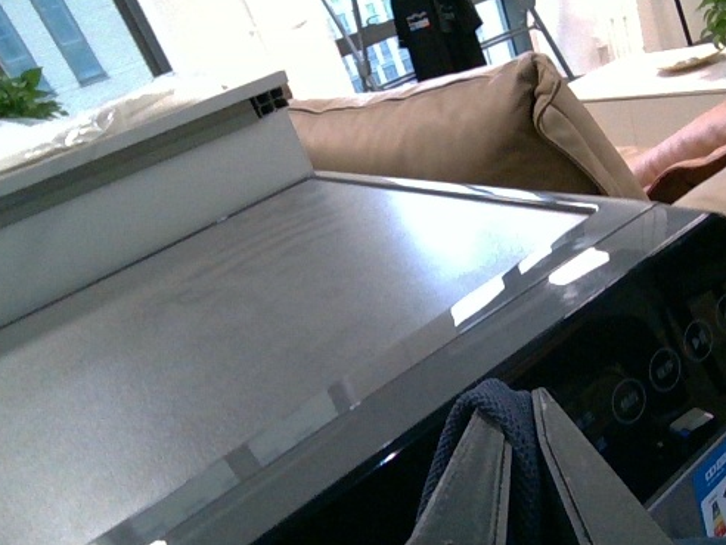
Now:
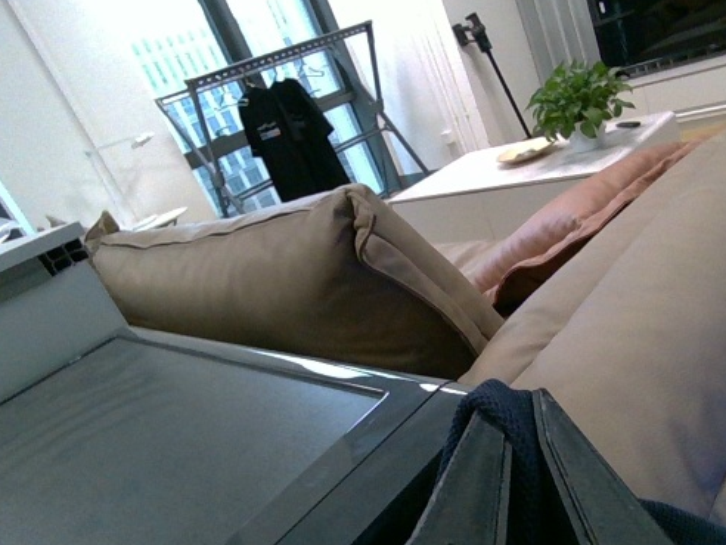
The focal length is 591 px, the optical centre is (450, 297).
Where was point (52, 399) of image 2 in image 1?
[261, 221]
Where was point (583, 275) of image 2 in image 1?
out of view
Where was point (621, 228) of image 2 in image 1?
out of view
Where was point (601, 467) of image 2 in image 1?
on the gripper
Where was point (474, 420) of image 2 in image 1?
on the gripper
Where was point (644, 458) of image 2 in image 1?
out of view
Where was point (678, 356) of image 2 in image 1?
out of view
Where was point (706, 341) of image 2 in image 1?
out of view
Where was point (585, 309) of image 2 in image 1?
out of view
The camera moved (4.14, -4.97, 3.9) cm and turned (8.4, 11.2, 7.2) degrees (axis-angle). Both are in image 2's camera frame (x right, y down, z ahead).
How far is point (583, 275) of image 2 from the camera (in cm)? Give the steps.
Same point in image 1: out of view, so can't triangulate
Estimated depth ≈ 69.4 cm
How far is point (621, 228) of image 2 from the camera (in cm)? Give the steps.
Same point in image 1: out of view, so can't triangulate
Estimated depth ≈ 79.6 cm
